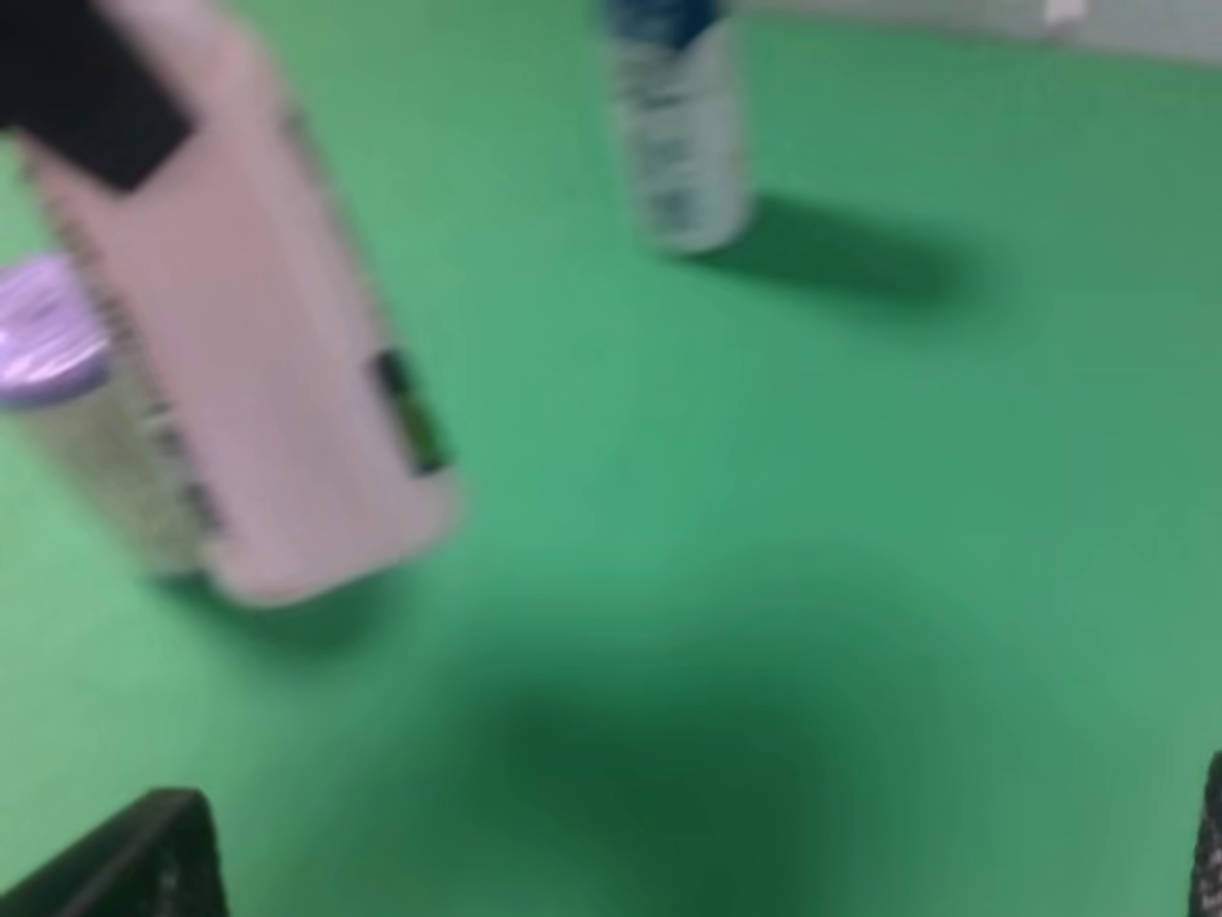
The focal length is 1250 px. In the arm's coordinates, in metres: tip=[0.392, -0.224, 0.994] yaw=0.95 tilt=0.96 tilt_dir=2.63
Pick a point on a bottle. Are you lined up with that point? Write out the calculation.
Bottle: pixel (252, 354)
Where the gripper would land, going straight down: below the picture
Error right in the picture ≈ -0.092 m
Error up in the picture ≈ 0.117 m
Picture right, in the arm's axes = (cos(yaw), sin(yaw)) = (cos(0.95), sin(0.95)) = (0.582, 0.813)
Picture up, in the arm's axes = (-sin(yaw), cos(yaw)) = (-0.813, 0.582)
Move = error right × picture right + error up × picture up = -0.092 × (0.582, 0.813) + 0.117 × (-0.813, 0.582) = (-0.149, -0.007) m
Goal = tip + move = (0.392, -0.224) + (-0.149, -0.007) = (0.243, -0.231) m
Distance to move = √((-0.149)² + (-0.007)²) = 0.149 m
Lined up (within 0.02 m)? 0.149 ≥ 0.02, so no
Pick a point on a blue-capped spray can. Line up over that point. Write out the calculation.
Blue-capped spray can: pixel (676, 115)
Where the gripper would land, going straight down: below the picture
Error right in the picture ≈ -0.028 m
Error up in the picture ≈ 0.324 m
Picture right, in the arm's axes = (cos(yaw), sin(yaw)) = (cos(0.95), sin(0.95)) = (0.582, 0.813)
Picture up, in the arm's axes = (-sin(yaw), cos(yaw)) = (-0.813, 0.582)
Move = error right × picture right + error up × picture up = -0.028 × (0.582, 0.813) + 0.324 × (-0.813, 0.582) = (-0.280, 0.166) m
Goal = tip + move = (0.392, -0.224) + (-0.280, 0.166) = (0.112, -0.058) m
Distance to move = √((-0.280)² + 0.166²) = 0.326 m
Lined up before moving (within 0.02 m)? 0.326 ≥ 0.02, so no
